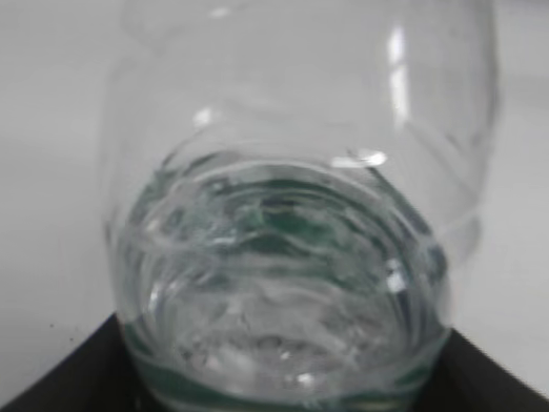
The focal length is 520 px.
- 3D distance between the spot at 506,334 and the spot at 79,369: 158 millimetres.
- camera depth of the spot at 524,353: 188 millimetres.
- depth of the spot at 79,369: 89 millimetres.
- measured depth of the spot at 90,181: 248 millimetres.
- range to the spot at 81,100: 305 millimetres.
